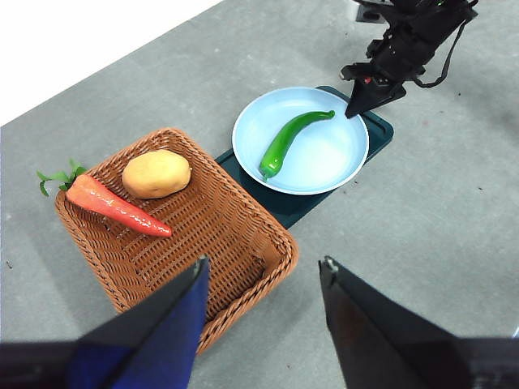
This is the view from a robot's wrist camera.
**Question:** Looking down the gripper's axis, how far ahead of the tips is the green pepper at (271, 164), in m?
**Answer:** 0.395m

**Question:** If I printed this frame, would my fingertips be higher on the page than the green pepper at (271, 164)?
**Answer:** no

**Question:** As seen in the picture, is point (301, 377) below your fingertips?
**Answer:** yes

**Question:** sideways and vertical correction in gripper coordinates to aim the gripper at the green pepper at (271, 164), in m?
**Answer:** right by 0.008m, down by 0.071m

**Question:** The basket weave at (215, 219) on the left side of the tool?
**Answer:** yes

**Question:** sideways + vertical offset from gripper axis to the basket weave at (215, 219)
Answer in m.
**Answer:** left by 0.069m, down by 0.137m

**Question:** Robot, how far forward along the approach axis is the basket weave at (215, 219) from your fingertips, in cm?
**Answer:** 34.9cm

